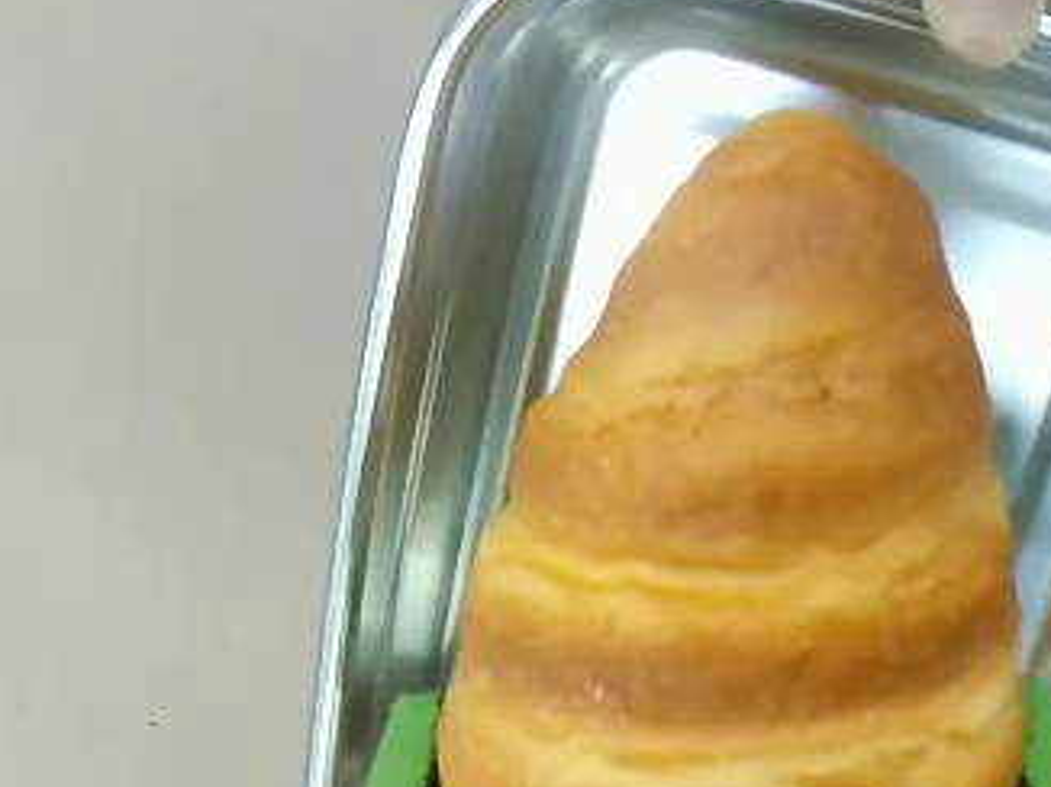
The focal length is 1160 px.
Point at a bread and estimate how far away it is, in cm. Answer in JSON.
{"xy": [736, 724], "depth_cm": 10.3}
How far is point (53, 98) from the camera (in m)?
0.194
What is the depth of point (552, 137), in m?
0.180
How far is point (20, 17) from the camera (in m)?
0.189
